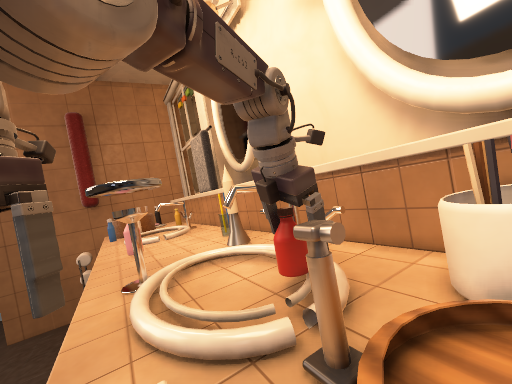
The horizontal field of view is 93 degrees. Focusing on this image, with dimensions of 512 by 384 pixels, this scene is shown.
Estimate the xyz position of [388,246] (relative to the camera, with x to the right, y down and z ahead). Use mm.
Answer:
(346, 142, 629)

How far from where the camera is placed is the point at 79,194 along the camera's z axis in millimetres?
2737

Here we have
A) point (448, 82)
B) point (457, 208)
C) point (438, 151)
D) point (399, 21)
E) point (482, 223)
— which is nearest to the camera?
point (482, 223)

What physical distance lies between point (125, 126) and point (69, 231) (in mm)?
1377

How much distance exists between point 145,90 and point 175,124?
0.553 metres

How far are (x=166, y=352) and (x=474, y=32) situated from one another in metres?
1.056

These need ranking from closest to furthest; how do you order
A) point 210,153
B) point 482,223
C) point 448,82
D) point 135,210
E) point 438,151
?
point 482,223, point 438,151, point 135,210, point 448,82, point 210,153

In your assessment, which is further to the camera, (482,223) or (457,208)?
(457,208)

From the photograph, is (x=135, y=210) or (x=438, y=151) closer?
(x=438, y=151)

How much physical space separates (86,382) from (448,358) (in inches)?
17.14

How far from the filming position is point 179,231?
1.538 meters

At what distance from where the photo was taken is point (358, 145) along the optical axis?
3.675 ft

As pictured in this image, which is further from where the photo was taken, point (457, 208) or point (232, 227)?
point (232, 227)

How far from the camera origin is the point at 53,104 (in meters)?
2.683

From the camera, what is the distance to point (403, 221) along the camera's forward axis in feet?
1.923

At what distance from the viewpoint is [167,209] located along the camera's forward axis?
3204 mm

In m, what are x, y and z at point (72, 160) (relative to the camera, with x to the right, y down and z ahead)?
(-2.077, -0.357, 2.729)

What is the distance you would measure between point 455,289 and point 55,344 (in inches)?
121.42

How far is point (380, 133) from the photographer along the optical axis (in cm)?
102.4

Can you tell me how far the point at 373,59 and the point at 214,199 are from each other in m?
1.166

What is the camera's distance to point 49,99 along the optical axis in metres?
2.668

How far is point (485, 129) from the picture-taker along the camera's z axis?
42.8cm

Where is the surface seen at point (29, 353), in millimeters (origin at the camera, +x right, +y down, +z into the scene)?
(-2004, 1429, 2133)
